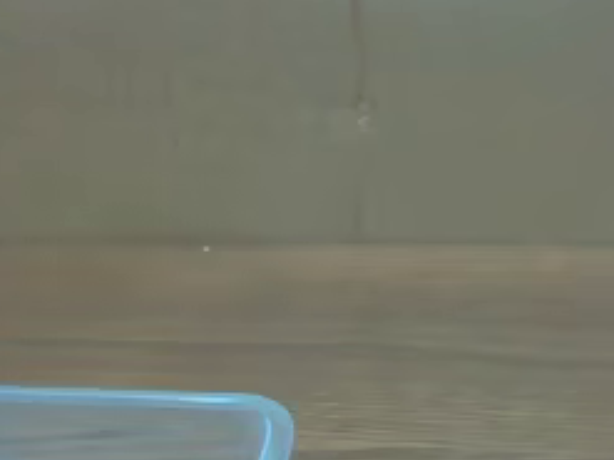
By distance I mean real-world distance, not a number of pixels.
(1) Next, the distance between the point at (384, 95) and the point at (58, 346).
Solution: Around 29.4 cm.
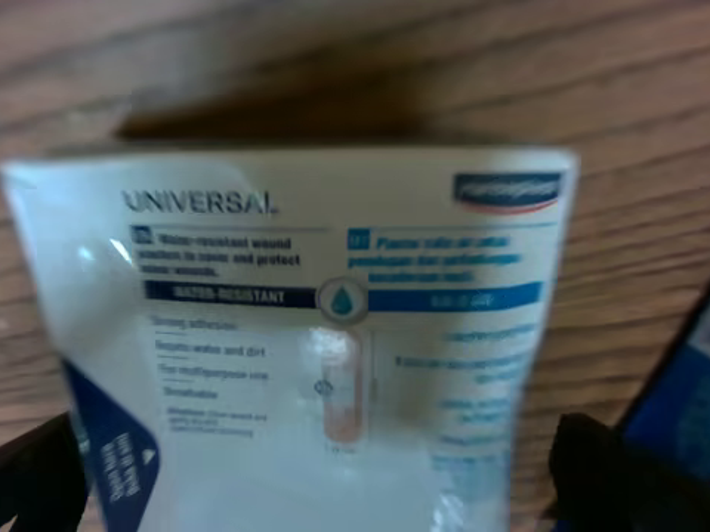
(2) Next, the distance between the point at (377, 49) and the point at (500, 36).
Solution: Around 2.5 cm.
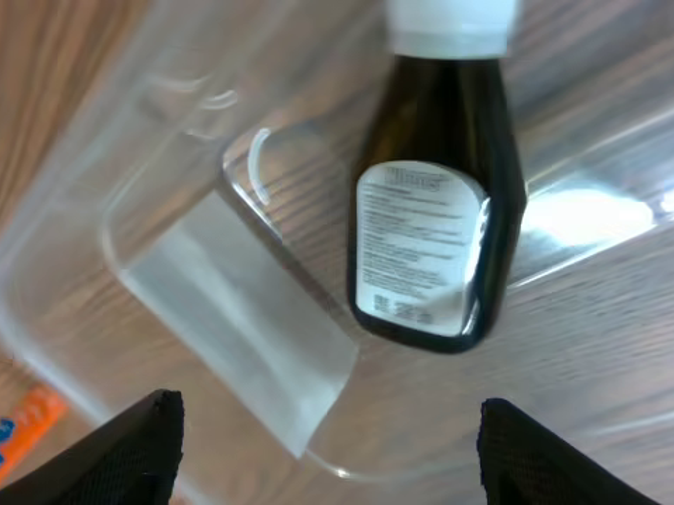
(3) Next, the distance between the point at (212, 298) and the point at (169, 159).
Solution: Around 7.2 cm.
